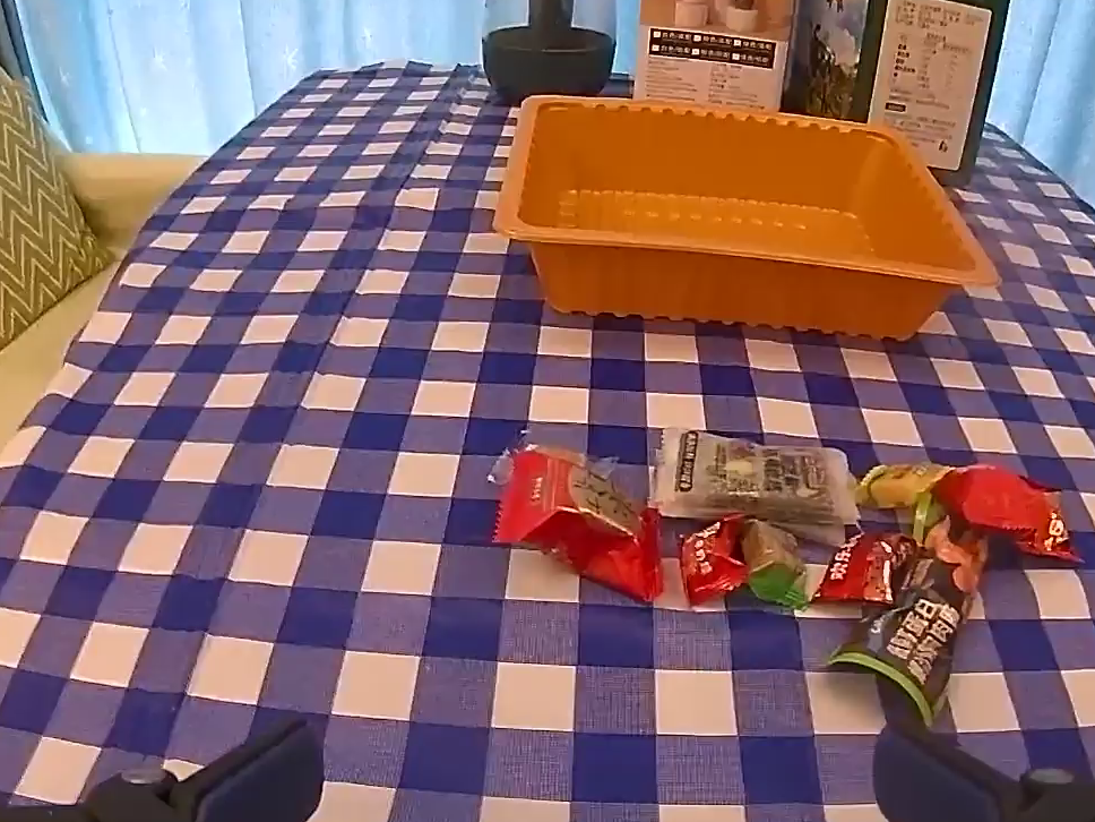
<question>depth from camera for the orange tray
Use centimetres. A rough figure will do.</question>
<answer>56</answer>
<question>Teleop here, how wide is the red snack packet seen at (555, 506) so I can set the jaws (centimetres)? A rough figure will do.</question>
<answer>4</answer>
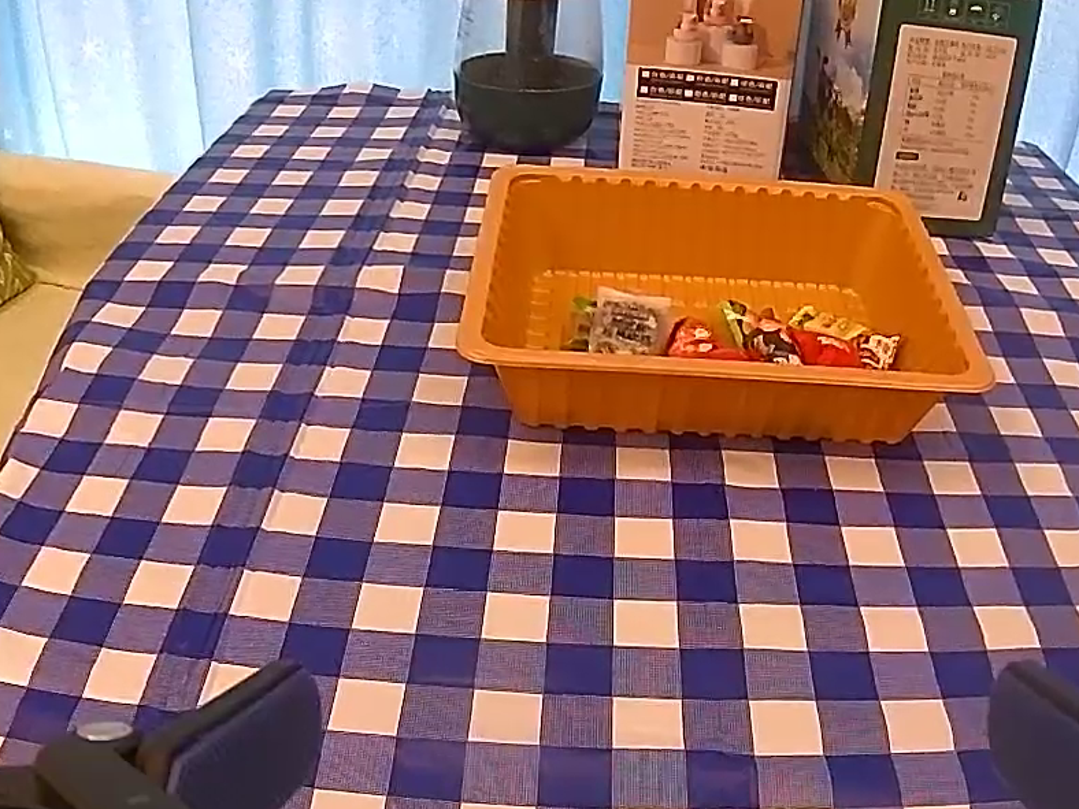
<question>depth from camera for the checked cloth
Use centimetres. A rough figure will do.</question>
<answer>41</answer>
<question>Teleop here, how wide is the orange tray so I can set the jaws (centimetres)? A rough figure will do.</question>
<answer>27</answer>
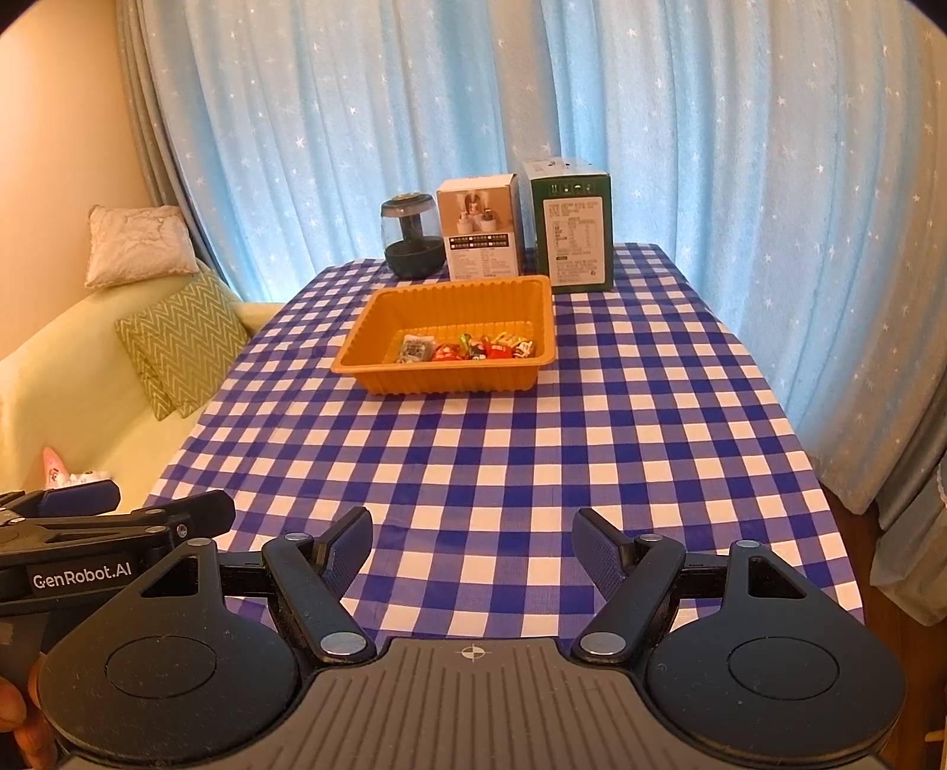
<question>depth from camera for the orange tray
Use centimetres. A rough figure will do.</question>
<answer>65</answer>
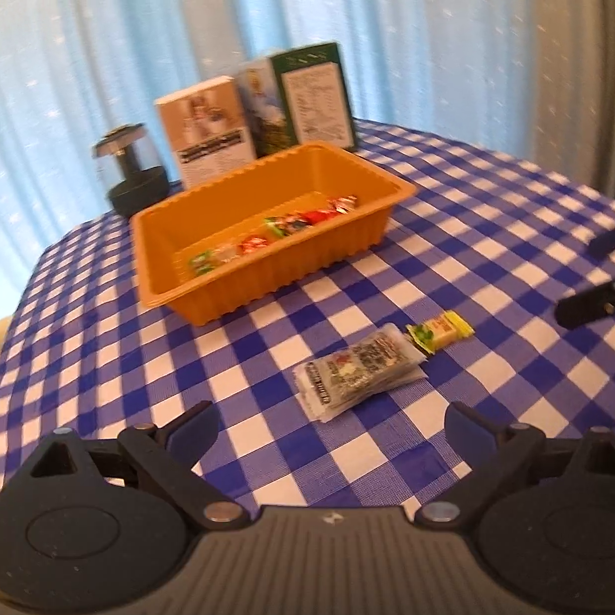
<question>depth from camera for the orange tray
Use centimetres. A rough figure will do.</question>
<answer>46</answer>
